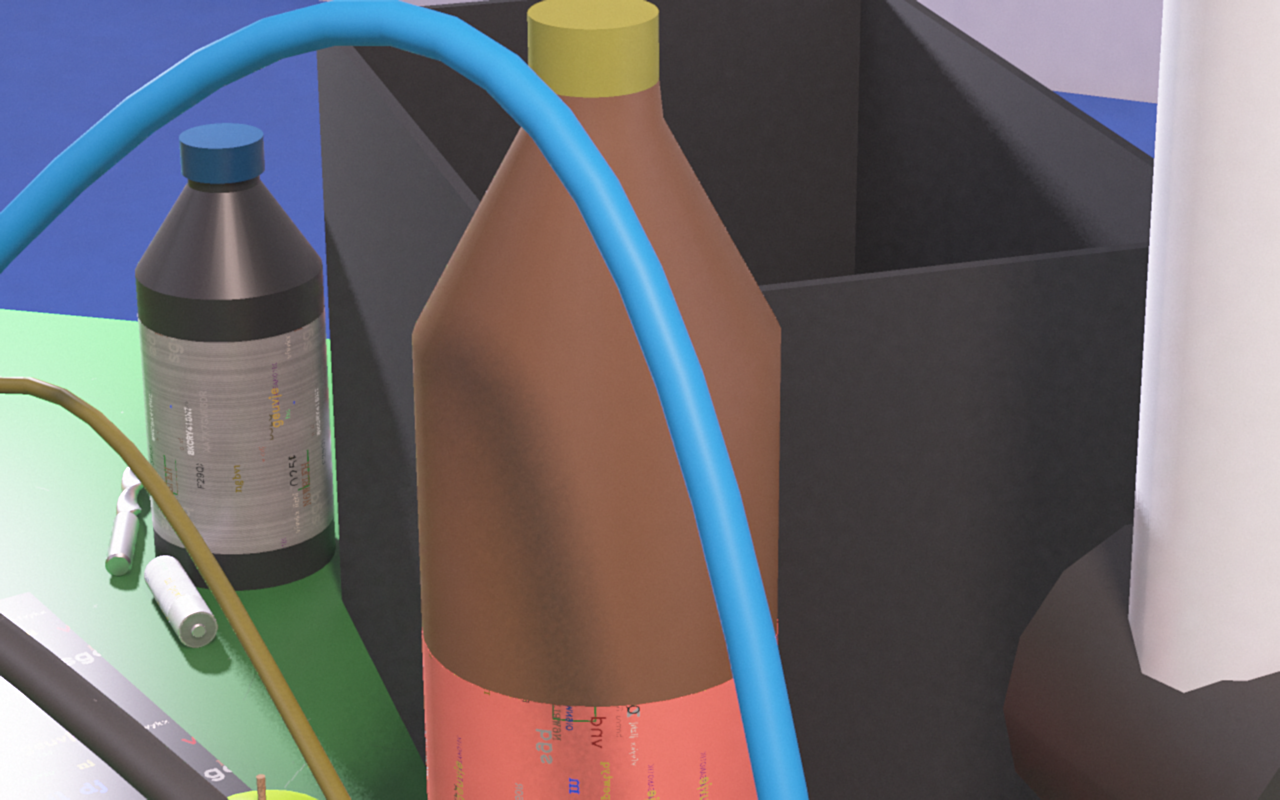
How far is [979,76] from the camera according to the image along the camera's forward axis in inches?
39.87

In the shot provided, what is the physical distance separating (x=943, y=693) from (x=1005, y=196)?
20.3cm

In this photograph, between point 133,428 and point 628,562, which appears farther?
point 133,428

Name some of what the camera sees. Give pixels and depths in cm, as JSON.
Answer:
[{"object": "bottle", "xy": [237, 369], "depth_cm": 111.4}]

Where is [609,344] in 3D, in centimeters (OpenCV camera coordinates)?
(-0.7, -1.3, 70.5)

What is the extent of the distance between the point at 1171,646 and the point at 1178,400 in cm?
5.9

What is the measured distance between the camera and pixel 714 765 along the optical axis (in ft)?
2.460

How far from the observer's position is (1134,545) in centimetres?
71.8

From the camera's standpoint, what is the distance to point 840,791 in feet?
2.851

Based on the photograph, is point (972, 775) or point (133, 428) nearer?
point (972, 775)

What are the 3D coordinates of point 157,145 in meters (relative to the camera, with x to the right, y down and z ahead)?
(-0.611, -0.322, 3.949)

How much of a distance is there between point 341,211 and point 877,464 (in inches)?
11.15

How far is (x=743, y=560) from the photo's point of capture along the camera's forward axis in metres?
0.591

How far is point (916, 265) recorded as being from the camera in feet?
3.565

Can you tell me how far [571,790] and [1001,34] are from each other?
3.497 m

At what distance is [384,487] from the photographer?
1.035m

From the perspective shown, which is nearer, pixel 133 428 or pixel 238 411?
pixel 238 411

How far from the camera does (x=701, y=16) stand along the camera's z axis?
3.585 ft
